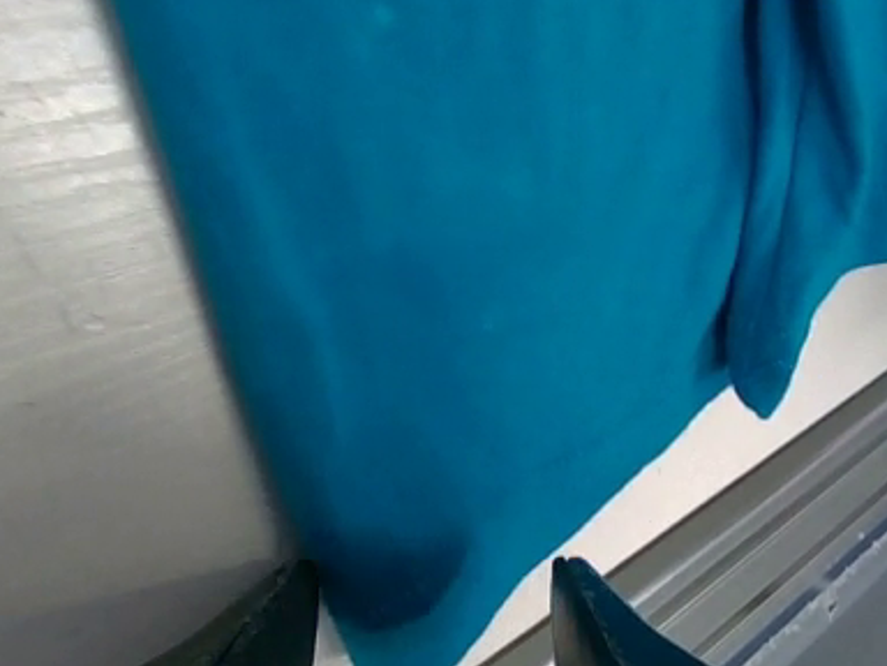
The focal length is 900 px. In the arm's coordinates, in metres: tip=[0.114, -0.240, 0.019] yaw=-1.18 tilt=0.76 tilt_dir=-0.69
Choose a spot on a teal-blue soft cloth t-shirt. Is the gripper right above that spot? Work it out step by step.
Teal-blue soft cloth t-shirt: at (530, 139)
Spot straight below the gripper: (394, 538)
Offset right in the image ≈ 0.030 m
Offset up in the image ≈ 0.062 m
Image right, in the arm's axes = (cos(yaw), sin(yaw)) = (cos(-1.18), sin(-1.18)) = (0.381, -0.925)
Image up, in the arm's axes = (-sin(yaw), cos(yaw)) = (0.925, 0.381)
Move = offset right × image right + offset up × image up = 0.030 × (0.381, -0.925) + 0.062 × (0.925, 0.381) = (0.069, -0.004) m
Target = tip + move = (0.114, -0.240) + (0.069, -0.004) = (0.183, -0.244) m
Distance to move = √(0.069² + (-0.004)²) = 0.069 m
Lined up (within 0.02 m)? 0.069 ≥ 0.02, so no
